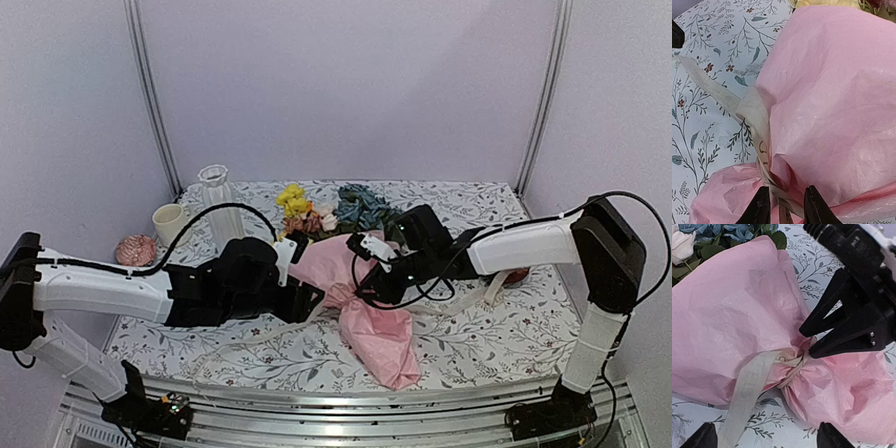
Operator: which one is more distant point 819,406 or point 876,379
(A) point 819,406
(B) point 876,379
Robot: B
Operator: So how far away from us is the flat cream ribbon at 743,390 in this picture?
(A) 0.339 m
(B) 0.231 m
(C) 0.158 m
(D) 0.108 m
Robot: C
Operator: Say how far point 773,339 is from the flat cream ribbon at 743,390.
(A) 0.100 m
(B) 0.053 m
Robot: B
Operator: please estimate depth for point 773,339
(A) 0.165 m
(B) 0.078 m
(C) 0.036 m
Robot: A
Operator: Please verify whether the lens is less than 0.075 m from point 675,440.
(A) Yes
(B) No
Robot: B
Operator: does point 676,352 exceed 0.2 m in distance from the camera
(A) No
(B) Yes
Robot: A
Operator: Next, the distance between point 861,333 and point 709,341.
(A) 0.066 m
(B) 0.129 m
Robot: B
